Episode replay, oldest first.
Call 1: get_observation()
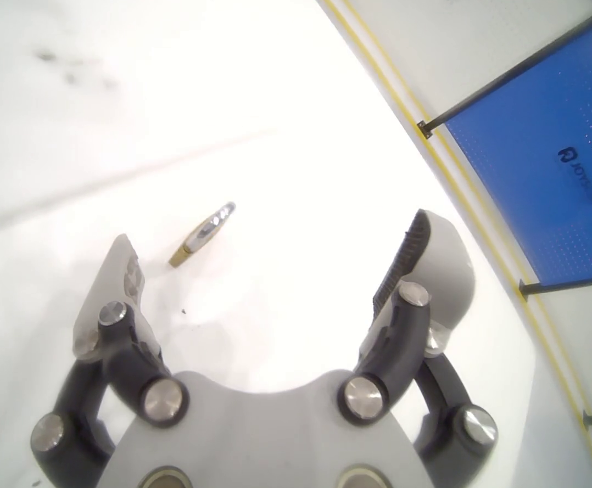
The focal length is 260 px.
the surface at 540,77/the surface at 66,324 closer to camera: the surface at 66,324
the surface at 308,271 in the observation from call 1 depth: 262 mm
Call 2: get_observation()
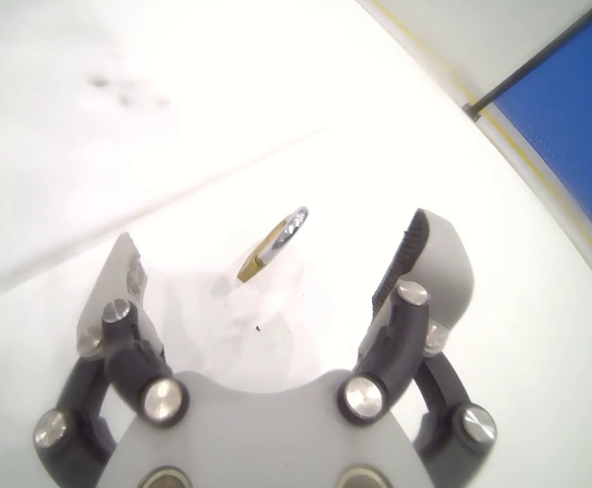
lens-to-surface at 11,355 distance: 120 mm
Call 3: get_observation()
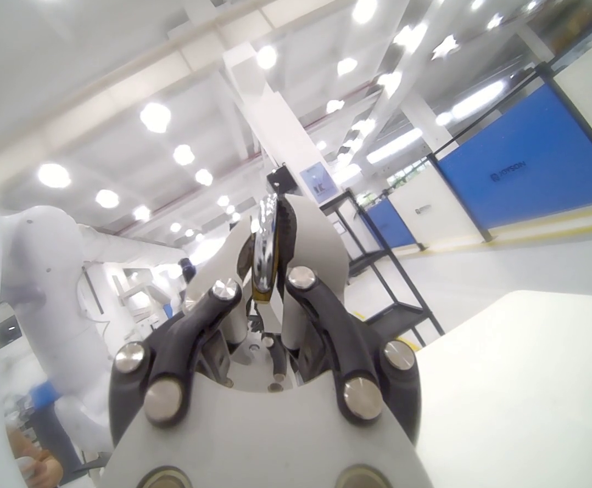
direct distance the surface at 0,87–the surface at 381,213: 5002 mm
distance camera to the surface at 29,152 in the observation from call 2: 147 mm
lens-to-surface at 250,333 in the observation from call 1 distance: 215 mm
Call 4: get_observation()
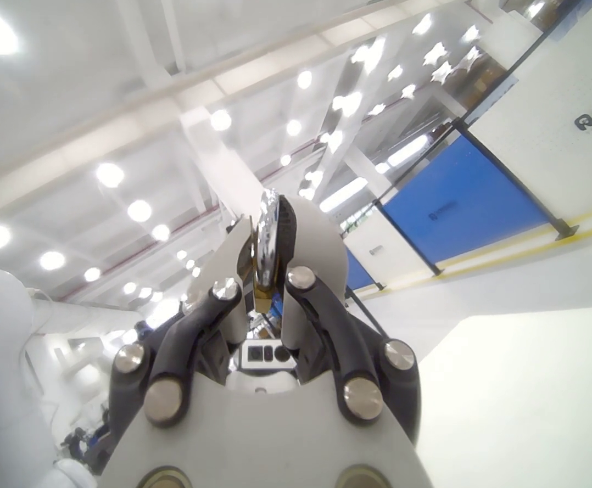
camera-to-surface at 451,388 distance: 498 mm
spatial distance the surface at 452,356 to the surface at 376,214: 3039 mm
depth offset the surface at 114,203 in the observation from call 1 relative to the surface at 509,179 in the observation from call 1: -1634 mm
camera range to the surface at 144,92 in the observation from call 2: 195 mm
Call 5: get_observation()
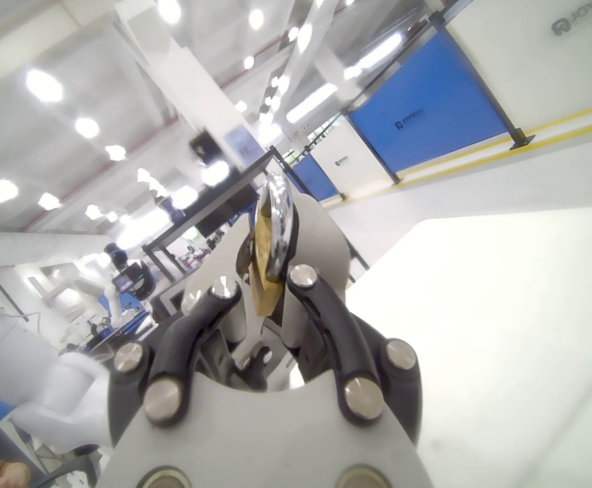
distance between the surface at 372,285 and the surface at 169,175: 5903 mm
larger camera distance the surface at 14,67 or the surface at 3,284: the surface at 3,284
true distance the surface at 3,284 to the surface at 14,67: 3775 mm
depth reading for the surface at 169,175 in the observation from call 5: 5473 mm
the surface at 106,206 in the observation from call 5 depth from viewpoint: 5056 mm
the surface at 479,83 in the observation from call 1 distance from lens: 1624 mm
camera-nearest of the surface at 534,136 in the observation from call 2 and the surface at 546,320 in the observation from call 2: the surface at 546,320 in the observation from call 2
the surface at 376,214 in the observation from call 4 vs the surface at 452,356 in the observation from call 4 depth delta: 2892 mm
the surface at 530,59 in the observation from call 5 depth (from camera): 1578 mm
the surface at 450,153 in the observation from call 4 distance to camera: 2284 mm
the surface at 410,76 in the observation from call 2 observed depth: 374 mm
